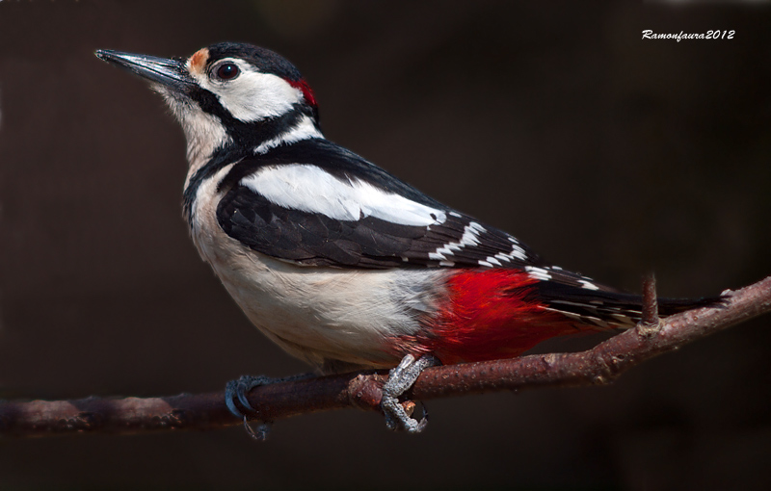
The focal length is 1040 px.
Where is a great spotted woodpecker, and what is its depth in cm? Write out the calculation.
Position in the image: (352, 240)
Edges: (96, 52), (626, 326)
Size in pixels = √((626 - 96)² + (326 - 52)²) = 597 px
Actual size ≈ 19.0 cm
Depth = focal length · actual size / size in pixels = 1040 · 19.0 / 597 = 33.1 cm
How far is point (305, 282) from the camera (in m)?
0.322
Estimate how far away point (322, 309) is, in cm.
32.0
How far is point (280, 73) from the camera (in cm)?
37.7
